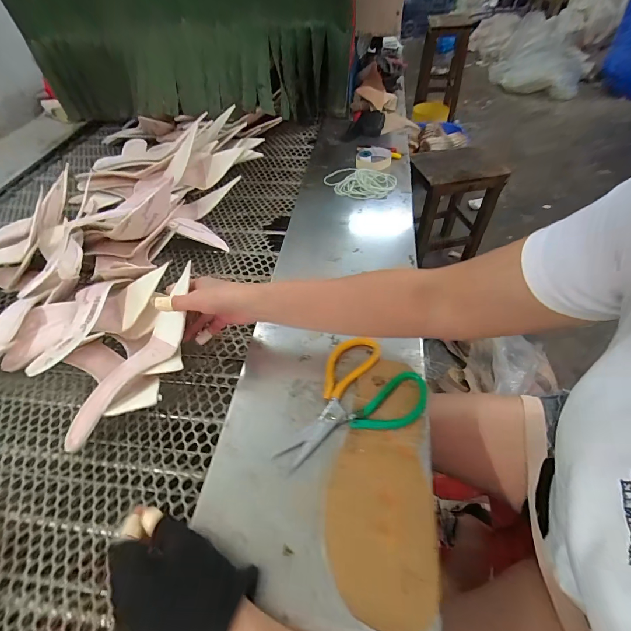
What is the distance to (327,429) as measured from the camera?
37.2 centimetres

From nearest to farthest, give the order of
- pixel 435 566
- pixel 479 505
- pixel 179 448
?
pixel 435 566 < pixel 179 448 < pixel 479 505

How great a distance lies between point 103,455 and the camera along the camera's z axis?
15.88 inches

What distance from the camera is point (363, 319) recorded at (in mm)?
373

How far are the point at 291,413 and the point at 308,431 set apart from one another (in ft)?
0.10

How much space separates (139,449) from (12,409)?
0.20 meters

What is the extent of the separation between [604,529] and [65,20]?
139.0 cm

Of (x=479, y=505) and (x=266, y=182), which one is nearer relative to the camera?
(x=479, y=505)

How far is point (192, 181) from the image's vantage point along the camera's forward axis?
2.366 feet

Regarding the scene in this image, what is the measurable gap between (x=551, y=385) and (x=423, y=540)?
1.03 metres

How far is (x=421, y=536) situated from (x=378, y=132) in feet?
2.88

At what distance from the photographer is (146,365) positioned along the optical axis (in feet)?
1.38

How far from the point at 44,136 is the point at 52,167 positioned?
0.759 feet

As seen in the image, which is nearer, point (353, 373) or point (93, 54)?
point (353, 373)

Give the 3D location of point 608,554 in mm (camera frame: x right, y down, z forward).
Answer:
(173, 141, 194)

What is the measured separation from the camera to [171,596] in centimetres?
26.2

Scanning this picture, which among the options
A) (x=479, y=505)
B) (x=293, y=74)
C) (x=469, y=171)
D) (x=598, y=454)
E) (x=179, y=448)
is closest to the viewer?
(x=598, y=454)

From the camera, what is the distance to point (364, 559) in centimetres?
30.3

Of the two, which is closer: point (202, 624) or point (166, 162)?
point (202, 624)

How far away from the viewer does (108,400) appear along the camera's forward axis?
1.300ft

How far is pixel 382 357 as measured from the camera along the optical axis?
0.43m

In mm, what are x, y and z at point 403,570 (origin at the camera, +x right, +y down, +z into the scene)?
(79, 228, 296)

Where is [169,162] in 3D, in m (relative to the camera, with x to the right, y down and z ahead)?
(-0.318, -0.332, 0.720)
